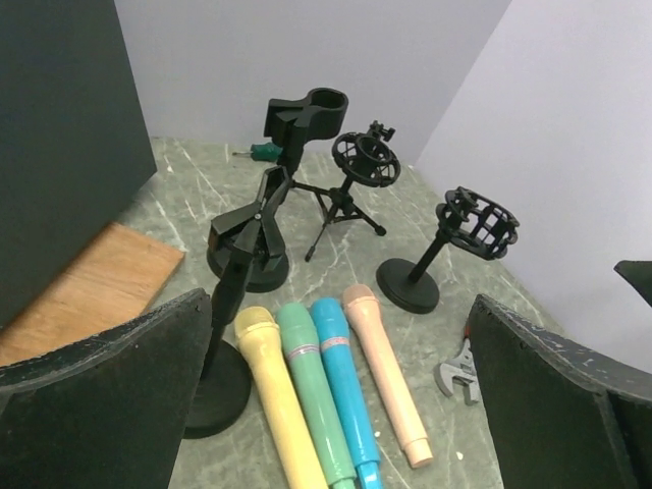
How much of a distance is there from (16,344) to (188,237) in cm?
23.9

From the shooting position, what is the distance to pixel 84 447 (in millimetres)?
79

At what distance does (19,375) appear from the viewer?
0.256 ft

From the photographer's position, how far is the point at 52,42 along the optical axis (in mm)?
415

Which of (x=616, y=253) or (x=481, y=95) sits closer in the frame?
(x=616, y=253)

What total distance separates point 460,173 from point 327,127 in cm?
61.9

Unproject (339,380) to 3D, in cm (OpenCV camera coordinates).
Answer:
(1.6, 14.7, 47.5)

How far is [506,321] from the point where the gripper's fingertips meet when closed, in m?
0.056

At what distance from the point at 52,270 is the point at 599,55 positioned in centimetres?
90.2

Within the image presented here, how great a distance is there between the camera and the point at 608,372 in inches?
3.15

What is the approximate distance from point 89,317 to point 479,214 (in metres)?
0.445

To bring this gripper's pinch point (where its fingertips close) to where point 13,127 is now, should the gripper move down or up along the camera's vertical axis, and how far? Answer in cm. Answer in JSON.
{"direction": "up", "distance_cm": 11.4}

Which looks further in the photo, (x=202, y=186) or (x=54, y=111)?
(x=202, y=186)

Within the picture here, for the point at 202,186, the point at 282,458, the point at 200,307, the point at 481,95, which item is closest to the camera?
the point at 200,307

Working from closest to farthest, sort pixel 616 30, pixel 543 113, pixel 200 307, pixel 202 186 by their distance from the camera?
pixel 200 307
pixel 202 186
pixel 616 30
pixel 543 113

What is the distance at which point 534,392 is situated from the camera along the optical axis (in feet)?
0.309

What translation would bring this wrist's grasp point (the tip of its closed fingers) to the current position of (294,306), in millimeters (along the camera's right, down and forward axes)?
(-40, 54, 369)

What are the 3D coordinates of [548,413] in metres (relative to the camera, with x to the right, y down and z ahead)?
(0.046, 0.035, 0.087)

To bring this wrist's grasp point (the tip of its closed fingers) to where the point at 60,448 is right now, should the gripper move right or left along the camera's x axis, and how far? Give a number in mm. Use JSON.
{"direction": "left", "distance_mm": 47}

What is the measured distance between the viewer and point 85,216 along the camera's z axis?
47.7 centimetres

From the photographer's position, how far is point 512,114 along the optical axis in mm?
902

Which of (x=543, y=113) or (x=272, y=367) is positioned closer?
(x=272, y=367)

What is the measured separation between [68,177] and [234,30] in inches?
14.77

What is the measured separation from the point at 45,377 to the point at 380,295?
600mm

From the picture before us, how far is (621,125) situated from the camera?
73.8 cm

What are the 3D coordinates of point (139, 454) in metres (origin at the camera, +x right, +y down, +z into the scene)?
(-0.041, 0.046, 0.099)

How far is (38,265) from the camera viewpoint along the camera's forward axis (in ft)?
1.362
